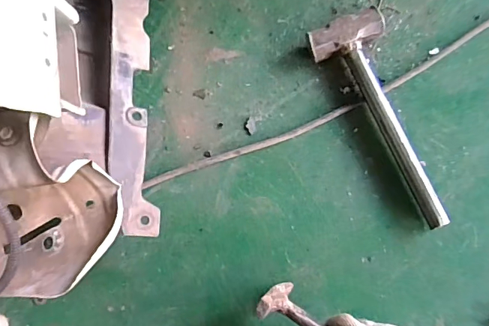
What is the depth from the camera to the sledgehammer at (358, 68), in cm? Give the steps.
Edge pixels: (361, 10), (433, 230)
Physical size parallel to the image plane ≈ 32.0 cm
Apparent size = sqrt((433 - 361)^2 + (230 - 10)^2) = 231 px
Focal length ≈ 430 px
Depth = focal length * physical size / apparent size = 430 * 32.0 / 231 = 59.6 cm
